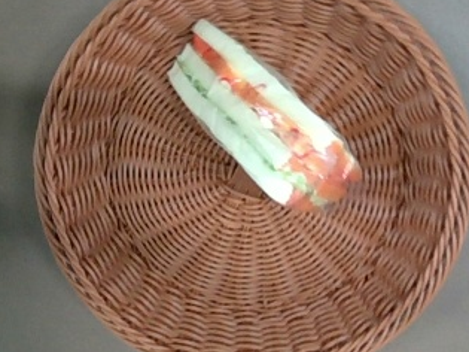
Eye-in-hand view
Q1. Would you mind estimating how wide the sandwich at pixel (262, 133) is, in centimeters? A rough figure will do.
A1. 5 centimeters

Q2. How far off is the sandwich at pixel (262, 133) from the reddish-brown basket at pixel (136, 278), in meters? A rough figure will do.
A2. 0.18 meters

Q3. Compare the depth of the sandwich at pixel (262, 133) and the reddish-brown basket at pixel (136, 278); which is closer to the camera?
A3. the sandwich

